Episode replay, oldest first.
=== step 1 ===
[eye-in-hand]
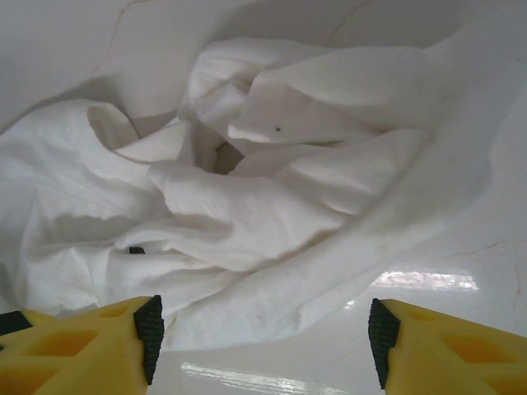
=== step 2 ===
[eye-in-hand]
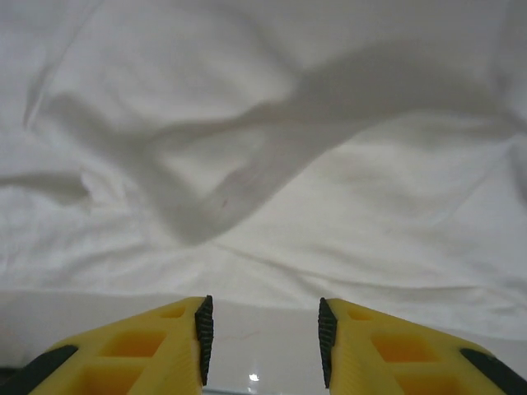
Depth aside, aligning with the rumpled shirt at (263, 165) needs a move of 1 mm to the left and 15 mm up.
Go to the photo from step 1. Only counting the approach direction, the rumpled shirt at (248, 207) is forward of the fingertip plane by 57 mm.
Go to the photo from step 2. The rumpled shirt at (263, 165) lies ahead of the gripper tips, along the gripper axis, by 80 mm.
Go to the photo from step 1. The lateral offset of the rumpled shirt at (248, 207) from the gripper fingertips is 8 mm to the left.
